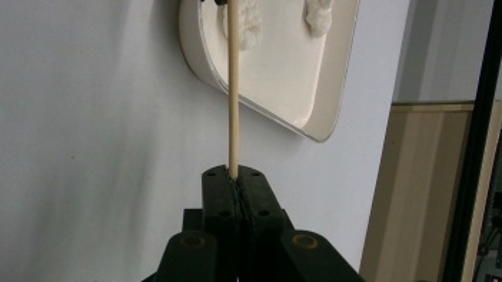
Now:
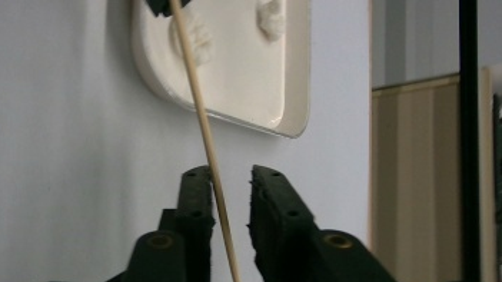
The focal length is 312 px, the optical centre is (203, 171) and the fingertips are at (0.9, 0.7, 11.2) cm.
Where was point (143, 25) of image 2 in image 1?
out of view
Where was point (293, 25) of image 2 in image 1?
[337, 23]
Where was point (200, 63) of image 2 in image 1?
[245, 48]
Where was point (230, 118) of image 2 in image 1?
[263, 110]
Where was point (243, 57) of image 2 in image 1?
[285, 50]
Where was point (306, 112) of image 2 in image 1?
[335, 116]
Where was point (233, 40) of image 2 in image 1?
[278, 30]
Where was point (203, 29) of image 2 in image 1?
[254, 11]
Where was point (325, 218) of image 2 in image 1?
[327, 227]
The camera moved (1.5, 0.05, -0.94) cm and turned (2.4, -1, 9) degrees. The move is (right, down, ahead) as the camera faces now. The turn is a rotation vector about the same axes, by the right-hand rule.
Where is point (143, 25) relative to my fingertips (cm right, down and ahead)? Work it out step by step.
In image 1: out of view, so can't triangulate
Estimated depth ~ 12.0 cm
Right of the camera = (x - centre x) * depth / focal length = (143 - 203) * 12.0 / 312 = -2.3 cm
Down from the camera = (y - centre y) * depth / focal length = (25 - 171) * 12.0 / 312 = -5.6 cm
Offset = (right, down, depth) - fingertips = (-2.3, -5.6, 12.0) - (0.9, 0.7, 11.2) = (-3.2, -6.3, 0.8) cm
Would closing now pinch that exact spot? no
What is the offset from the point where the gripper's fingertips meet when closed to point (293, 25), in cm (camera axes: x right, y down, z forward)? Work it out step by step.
In image 1: (337, 23)
Lens distortion: small
With the camera's turn undone = (337, 23) rotated by (-2.4, 1, -9) degrees = (317, 19)
Shift in x = 317 - 293 = 24 px
Pixels from centre = 317 - 203 = 114 px
Depth = (focal length * move right - pixels from centre * move ahead) / shift = (312 * 1.5 - 114 * (-0.94)) / 24 = (468 - (-107.16)) / 24 = 575.16 / 24 = 24.0 cm
Right of the camera = (x - centre x) * depth / focal length = (293 - 203) * 24.0 / 312 = 6.9 cm
Down from the camera = (y - centre y) * depth / focal length = (25 - 171) * 24.0 / 312 = -11.2 cm
Offset = (right, down, depth) - fingertips = (6.9, -11.2, 24.0) - (0.9, 0.7, 11.2) = (6.0, -11.9, 12.8) cm
Would closing now pinch that exact spot? no
